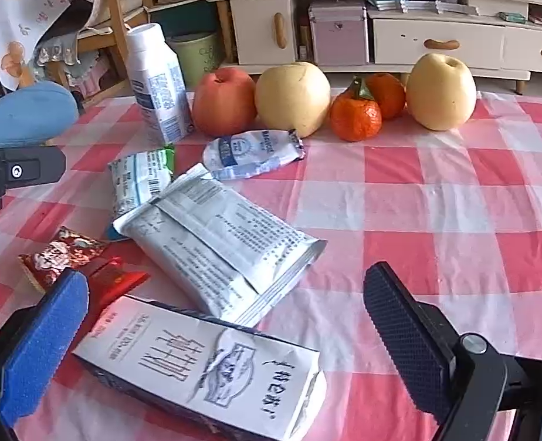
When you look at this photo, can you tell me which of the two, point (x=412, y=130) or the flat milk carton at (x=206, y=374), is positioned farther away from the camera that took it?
point (x=412, y=130)
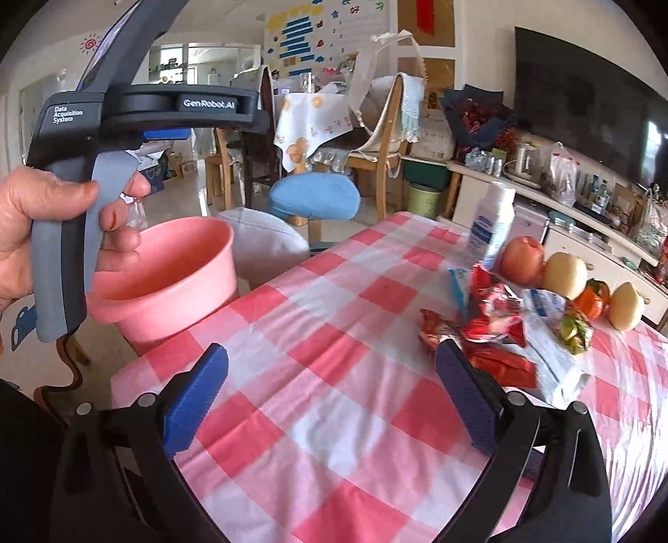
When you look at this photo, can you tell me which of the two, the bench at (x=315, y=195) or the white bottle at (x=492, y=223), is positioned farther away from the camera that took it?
bench
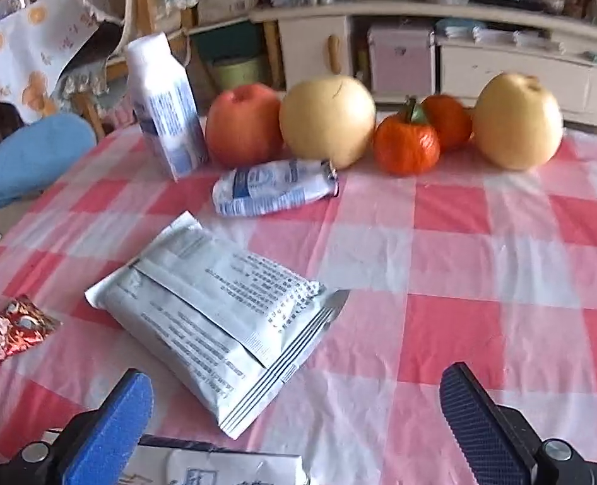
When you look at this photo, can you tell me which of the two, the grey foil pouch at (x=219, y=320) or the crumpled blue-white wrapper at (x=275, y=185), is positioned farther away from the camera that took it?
crumpled blue-white wrapper
